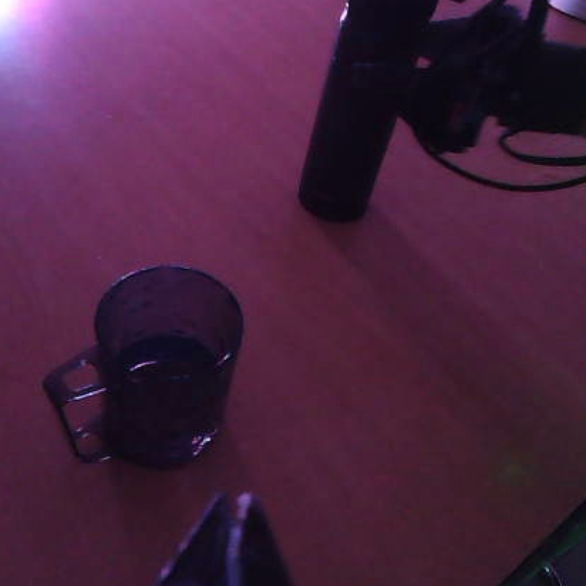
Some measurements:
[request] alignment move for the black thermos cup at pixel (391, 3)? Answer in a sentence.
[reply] The horizontal and vertical correction to target the black thermos cup is 7.1 cm to the right and 1.9 cm up.
